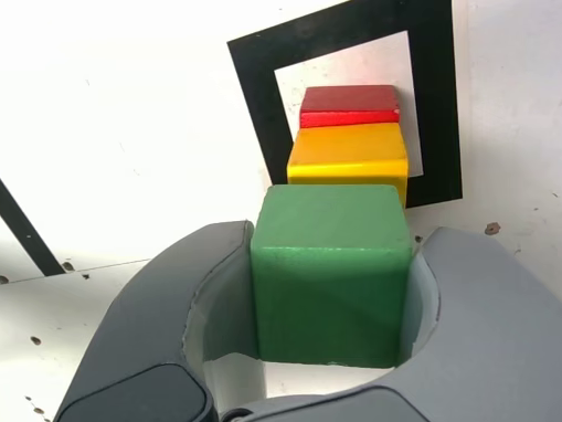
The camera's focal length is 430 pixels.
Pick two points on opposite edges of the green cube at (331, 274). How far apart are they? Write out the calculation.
Real span ≈ 4.9 cm
Endpoints: (331, 186), (331, 362)
Span in the image = 362 - 186 = 176 px
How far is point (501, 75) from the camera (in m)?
0.190
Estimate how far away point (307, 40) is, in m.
0.196
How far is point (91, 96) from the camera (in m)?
0.230
